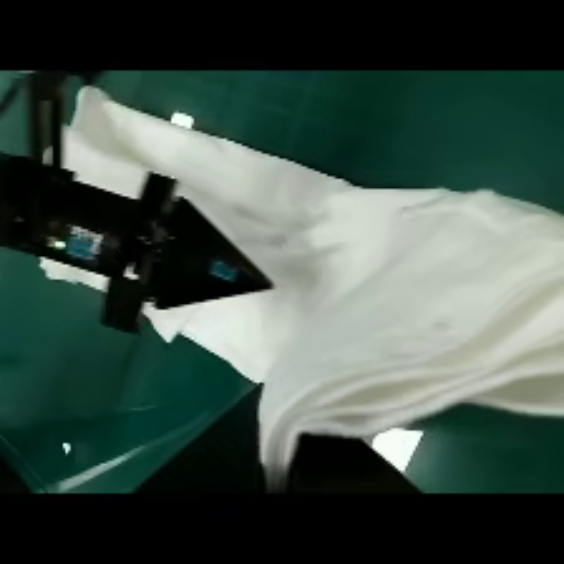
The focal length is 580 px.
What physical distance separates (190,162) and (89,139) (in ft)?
0.392

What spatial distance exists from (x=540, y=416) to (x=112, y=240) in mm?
261

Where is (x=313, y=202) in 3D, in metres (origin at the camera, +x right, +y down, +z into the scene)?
(0.050, -0.080, 0.417)

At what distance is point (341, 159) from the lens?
41.7 cm

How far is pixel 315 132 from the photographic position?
43.3cm

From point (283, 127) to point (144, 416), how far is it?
0.287 meters

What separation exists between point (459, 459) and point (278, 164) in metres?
0.244

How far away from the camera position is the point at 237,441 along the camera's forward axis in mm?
125

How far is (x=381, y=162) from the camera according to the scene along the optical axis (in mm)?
398

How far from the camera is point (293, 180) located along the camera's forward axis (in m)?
0.429

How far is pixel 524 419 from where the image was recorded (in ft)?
1.110

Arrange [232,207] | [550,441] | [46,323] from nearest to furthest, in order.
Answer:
[550,441] < [232,207] < [46,323]

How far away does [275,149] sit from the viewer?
0.454 m

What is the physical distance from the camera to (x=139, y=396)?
0.546m

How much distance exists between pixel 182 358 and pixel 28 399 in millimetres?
257

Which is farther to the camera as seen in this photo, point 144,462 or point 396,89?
point 144,462

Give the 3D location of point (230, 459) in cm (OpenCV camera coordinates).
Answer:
(-0.3, 3.0, 11.6)

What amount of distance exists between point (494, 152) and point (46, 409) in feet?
1.697

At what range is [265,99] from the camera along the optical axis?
18.25 inches

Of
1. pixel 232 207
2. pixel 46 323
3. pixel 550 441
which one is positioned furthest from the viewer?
pixel 46 323

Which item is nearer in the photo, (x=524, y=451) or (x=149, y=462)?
(x=524, y=451)

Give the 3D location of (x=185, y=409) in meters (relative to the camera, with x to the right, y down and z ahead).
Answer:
(-0.052, 0.084, 0.506)
